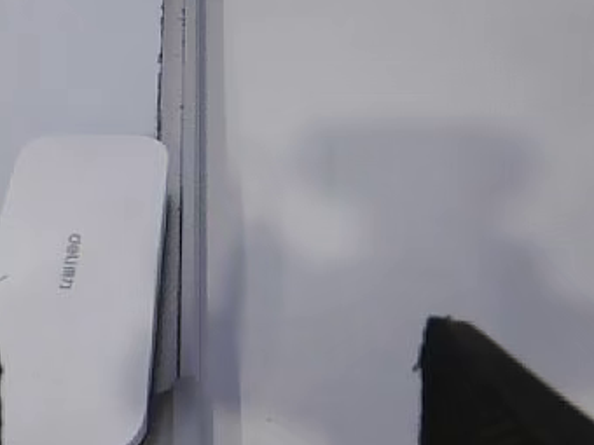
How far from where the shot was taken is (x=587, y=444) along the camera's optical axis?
8.9 centimetres

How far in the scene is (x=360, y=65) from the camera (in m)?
0.423

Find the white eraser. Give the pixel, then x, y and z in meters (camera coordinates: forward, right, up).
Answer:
(79, 301), at (0.297, -0.076, -0.028)

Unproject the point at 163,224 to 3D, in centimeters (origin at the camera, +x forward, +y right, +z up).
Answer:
(32.1, -5.1, -0.1)

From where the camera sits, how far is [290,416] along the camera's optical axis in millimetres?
322

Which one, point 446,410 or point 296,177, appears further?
point 296,177

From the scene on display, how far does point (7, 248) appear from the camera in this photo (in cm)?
30.8

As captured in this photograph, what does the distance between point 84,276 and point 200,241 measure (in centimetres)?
6.8

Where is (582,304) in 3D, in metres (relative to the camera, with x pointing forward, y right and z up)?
(0.355, 0.112, -0.032)

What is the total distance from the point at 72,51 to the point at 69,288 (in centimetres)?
15.5

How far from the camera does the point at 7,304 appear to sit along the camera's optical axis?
0.295 meters

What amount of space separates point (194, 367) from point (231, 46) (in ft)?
0.591

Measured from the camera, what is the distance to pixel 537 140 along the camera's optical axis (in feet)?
1.314

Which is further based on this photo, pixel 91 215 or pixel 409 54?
pixel 409 54

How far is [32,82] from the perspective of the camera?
0.395 m

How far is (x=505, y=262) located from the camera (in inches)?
14.33

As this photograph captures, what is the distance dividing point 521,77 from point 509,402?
0.348 m
